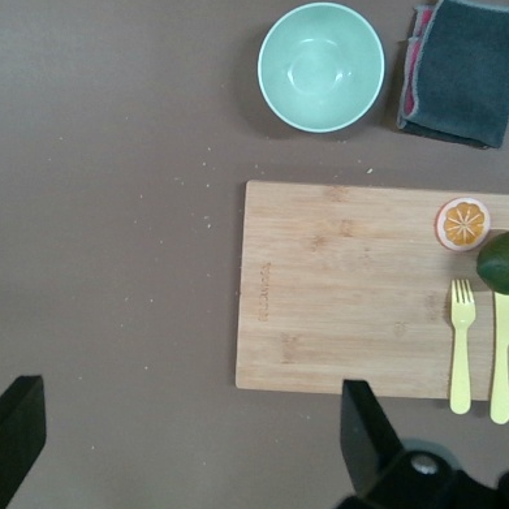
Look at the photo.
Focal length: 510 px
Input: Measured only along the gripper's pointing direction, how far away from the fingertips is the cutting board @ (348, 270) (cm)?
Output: Roughly 37.9 cm ahead of the tips.
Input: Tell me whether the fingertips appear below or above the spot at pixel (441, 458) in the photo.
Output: The fingertips appear above the spot at pixel (441, 458) in the photo.
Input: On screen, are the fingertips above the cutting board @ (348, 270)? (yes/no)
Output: No.
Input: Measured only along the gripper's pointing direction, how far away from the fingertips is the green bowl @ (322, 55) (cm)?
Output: Roughly 36.3 cm ahead of the tips.
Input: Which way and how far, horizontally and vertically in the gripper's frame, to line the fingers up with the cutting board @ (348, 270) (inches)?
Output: Aligning the claw with the cutting board @ (348, 270) in the gripper frame takes 5.6 in to the right and 2.1 in down.
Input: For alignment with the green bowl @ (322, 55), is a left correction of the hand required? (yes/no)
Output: No
